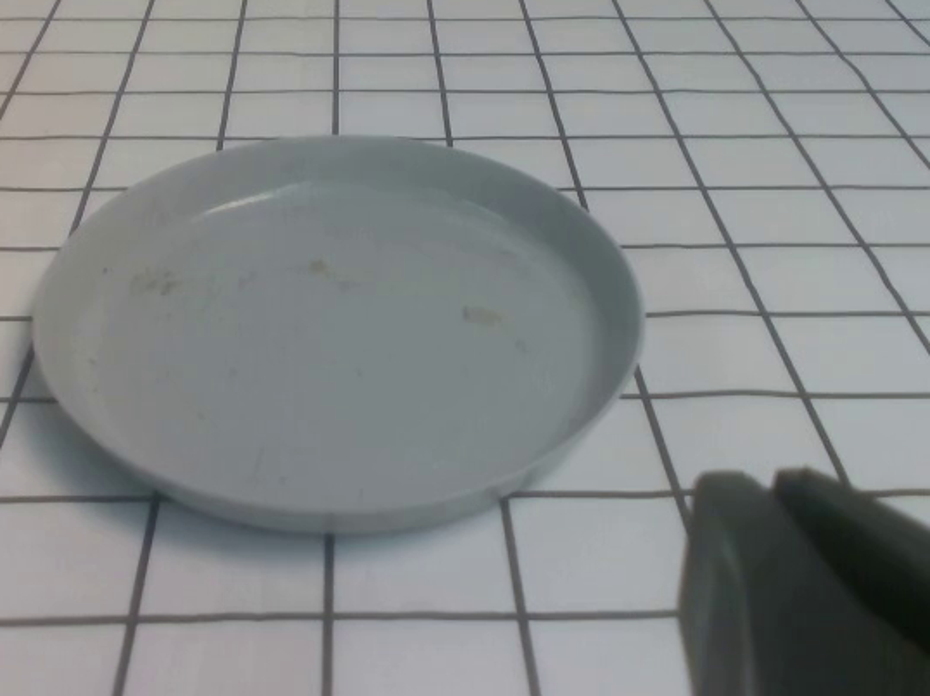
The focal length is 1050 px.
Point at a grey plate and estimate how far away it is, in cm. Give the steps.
Location: (343, 339)
Endpoints: (33, 335), (642, 335)
Size in pixels = 642 − 33 = 609 px
True size ≈ 19.0 cm
Distance from the camera = focal length × true size / size in pixels = 1050 × 19.0 / 609 = 32.8 cm
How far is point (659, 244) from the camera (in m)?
0.400
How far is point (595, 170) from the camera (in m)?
0.440
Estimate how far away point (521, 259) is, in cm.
38.4
